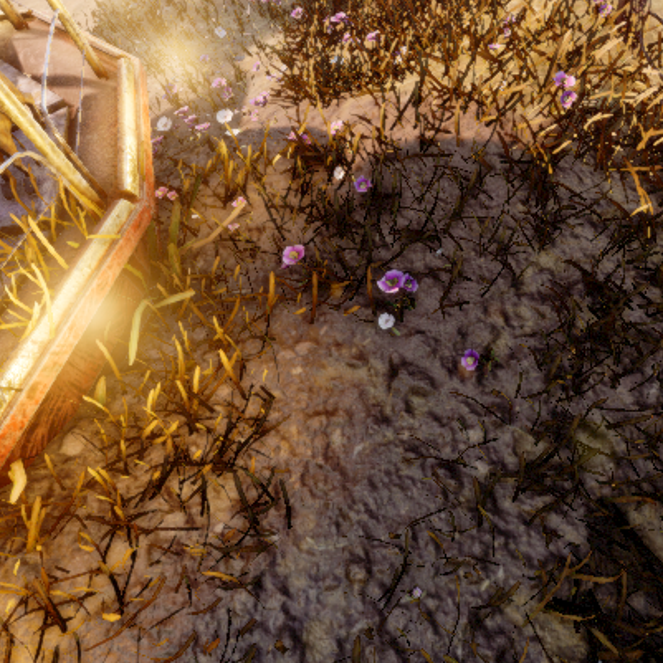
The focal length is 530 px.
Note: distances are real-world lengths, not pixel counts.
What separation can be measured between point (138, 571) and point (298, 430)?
123cm

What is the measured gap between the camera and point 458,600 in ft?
8.54

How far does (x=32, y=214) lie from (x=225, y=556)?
2772 mm

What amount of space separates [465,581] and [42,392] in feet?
8.58

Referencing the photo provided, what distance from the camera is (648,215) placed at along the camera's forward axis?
390 cm

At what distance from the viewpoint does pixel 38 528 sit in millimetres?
3255

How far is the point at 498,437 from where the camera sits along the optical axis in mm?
3263

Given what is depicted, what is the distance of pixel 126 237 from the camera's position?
3.76 m

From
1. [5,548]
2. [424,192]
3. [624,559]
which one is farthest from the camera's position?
[424,192]

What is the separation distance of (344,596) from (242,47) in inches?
291

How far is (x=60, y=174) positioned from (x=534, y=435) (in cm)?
343

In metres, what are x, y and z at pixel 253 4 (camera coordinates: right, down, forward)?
(-1.09, -4.81, 7.89)

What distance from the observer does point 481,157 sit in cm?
404

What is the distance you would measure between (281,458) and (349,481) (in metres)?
0.52

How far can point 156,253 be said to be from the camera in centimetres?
471

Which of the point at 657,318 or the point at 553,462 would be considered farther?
the point at 657,318

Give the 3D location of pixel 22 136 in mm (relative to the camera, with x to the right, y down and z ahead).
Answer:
(-2690, -1731, 5016)

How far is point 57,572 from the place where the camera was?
3.23 metres

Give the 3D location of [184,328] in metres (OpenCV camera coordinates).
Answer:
(-1.20, -0.03, 4.61)

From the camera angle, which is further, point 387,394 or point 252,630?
point 387,394

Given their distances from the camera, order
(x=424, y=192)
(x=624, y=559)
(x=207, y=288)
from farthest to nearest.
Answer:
(x=207, y=288), (x=424, y=192), (x=624, y=559)

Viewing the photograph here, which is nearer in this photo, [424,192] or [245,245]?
[424,192]

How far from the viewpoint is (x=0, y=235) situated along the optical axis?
3.90 m
